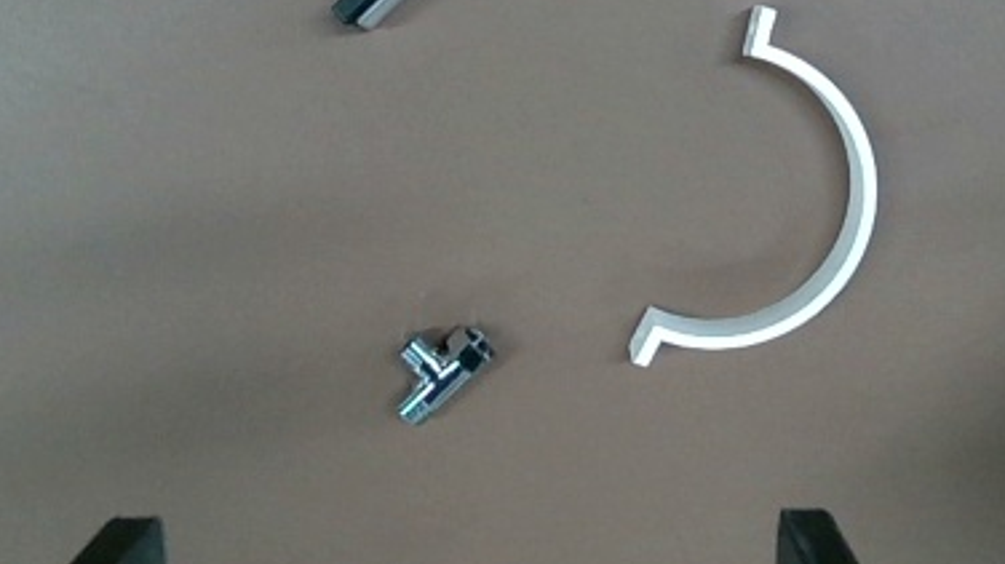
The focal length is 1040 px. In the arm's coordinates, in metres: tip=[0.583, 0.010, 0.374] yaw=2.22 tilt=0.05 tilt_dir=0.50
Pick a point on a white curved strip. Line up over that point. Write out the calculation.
White curved strip: pixel (864, 193)
Going straight down, the gripper lands at: (529, 160)
Gap right in the image ≈ 0.172 m
Gap up in the image ≈ -0.018 m
Image right, in the arm's axes = (cos(yaw), sin(yaw)) = (cos(2.22), sin(2.22)) = (-0.605, 0.797)
Image up, in the arm's axes = (-sin(yaw), cos(yaw)) = (-0.797, -0.605)
Move = gap right × image right + gap up × image up = 0.172 × (-0.605, 0.797) + (-0.018) × (-0.797, -0.605) = (-0.090, 0.148) m
Goal = tip + move = (0.583, 0.010) + (-0.090, 0.148) = (0.493, 0.158) m
Length of the move = √((-0.090)² + 0.148²) = 0.173 m
Lined up to begin with (within 0.02 m)? 0.173 ≥ 0.02, so no
